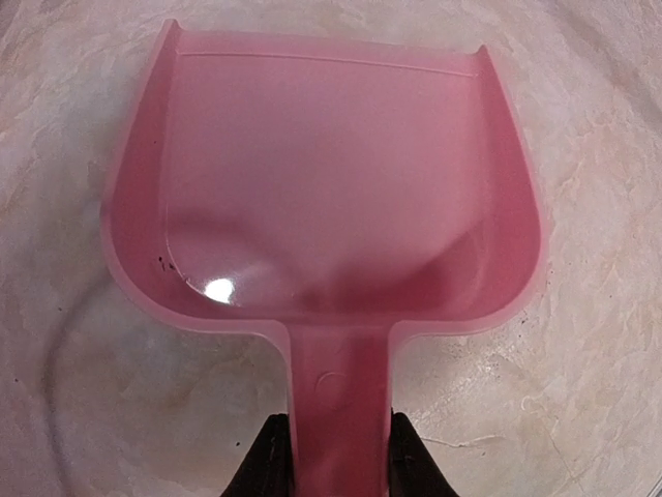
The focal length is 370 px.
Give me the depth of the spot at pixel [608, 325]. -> About 6.0 inches.
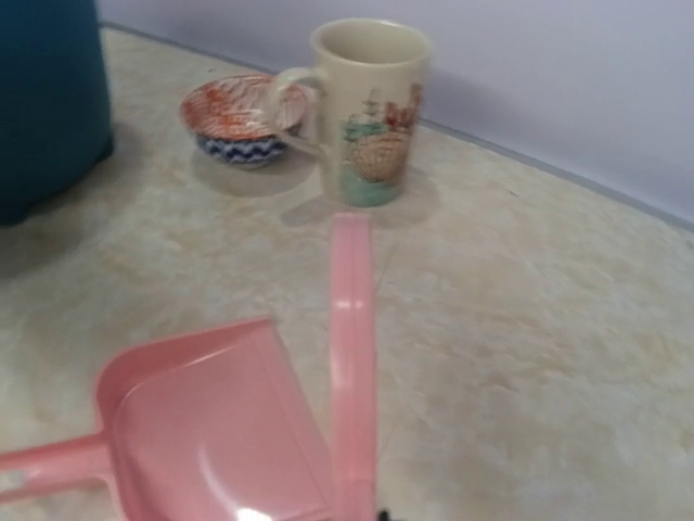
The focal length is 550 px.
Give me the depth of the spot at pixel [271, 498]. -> About 11.7 inches.
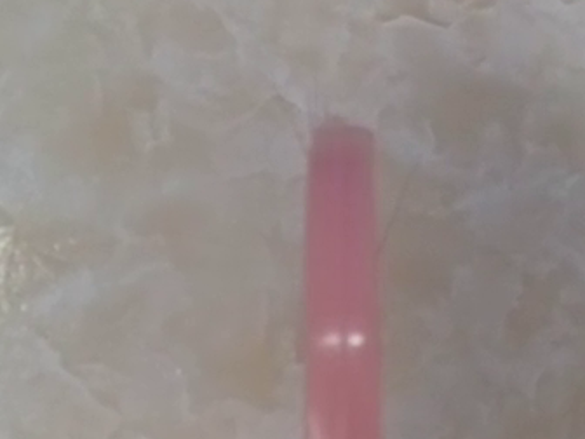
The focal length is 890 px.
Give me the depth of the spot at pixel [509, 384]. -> About 11.6 inches.
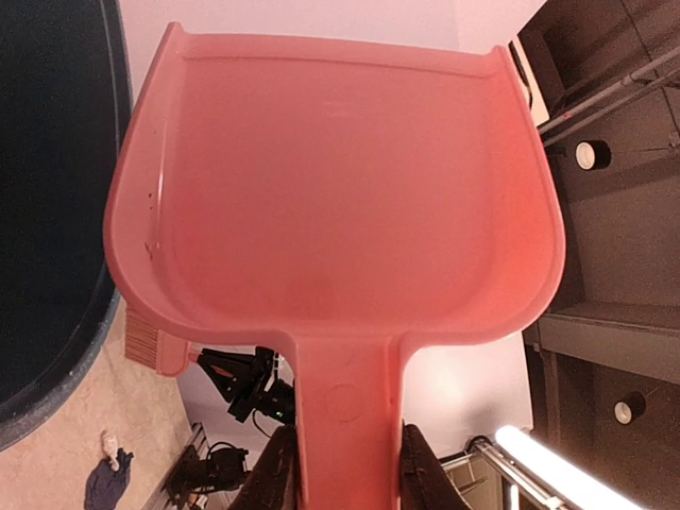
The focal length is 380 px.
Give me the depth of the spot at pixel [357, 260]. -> About 5.0 inches.
